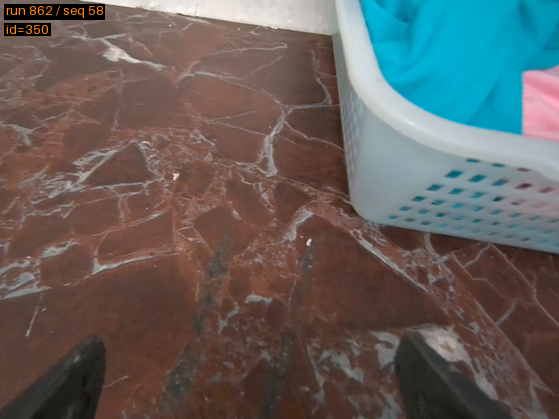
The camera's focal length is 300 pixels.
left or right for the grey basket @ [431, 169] Right
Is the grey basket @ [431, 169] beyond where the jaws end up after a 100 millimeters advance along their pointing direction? No
